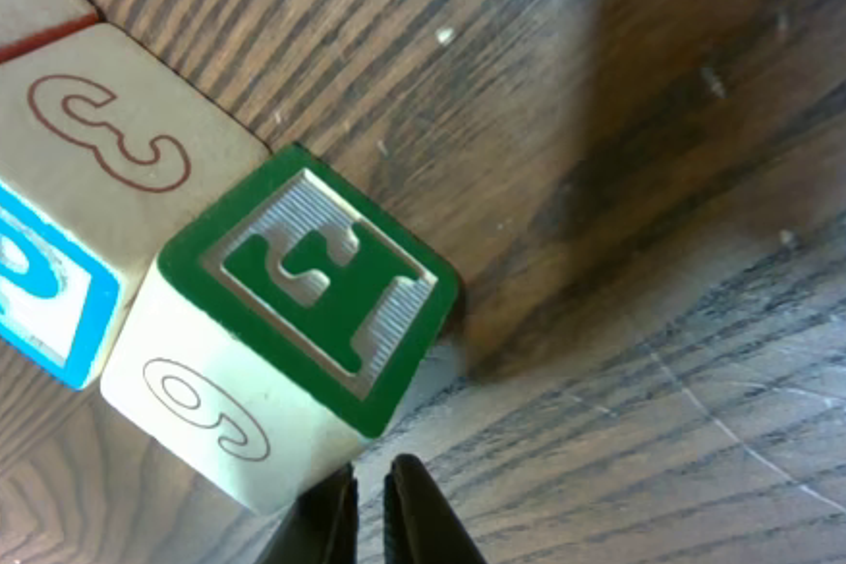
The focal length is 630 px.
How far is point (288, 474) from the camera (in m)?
0.081
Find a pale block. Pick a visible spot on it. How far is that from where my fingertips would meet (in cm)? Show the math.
Where the fingertips would meet: pixel (365, 488), depth ≈ 9.5 cm
Pale block: pixel (292, 306), depth ≈ 7.5 cm
Ahead = object depth − fingertip depth = 7.5 − 9.5 = -2.0 cm
Right of the fingertips ≈ -0.9 cm
Down from the fingertips ≈ -2.9 cm
Straight-line distance = √(ahead² + right² + down²) = √((-2.0)² + (-0.9)² + (-2.9)²) = 3.6 cm
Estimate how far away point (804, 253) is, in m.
0.064
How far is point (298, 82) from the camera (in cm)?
7.8
